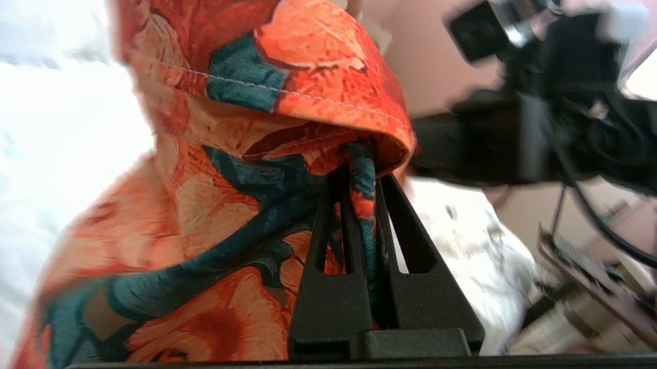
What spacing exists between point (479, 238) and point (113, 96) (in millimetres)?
1180

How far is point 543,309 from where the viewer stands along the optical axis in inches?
49.83

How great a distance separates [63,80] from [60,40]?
0.083 m

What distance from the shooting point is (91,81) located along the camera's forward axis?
73.2cm

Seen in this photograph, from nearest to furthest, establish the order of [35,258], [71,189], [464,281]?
[35,258]
[71,189]
[464,281]

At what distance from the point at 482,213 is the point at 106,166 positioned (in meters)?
1.314

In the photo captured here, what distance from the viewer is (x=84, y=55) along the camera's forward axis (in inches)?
30.19

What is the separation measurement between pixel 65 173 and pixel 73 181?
1.9 cm

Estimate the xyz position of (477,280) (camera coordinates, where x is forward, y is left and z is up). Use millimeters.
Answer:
(1030, -461, -288)

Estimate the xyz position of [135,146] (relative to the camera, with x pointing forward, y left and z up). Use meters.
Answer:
(0.619, 0.358, 0.075)

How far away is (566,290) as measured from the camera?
1.213 meters

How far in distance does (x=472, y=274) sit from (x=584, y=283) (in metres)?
0.324

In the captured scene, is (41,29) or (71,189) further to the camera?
(41,29)

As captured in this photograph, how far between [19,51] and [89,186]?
376 mm

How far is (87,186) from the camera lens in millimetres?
489

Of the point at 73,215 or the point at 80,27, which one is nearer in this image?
the point at 73,215

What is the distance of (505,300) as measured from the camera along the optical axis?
103.9 cm

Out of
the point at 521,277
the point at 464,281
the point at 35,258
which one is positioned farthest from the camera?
the point at 521,277

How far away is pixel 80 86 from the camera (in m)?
0.693

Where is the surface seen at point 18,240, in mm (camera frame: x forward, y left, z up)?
(380, 354, -62)

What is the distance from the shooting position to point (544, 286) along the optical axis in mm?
1356

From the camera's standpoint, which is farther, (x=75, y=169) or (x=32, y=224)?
(x=75, y=169)

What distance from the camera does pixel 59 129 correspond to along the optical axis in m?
0.555
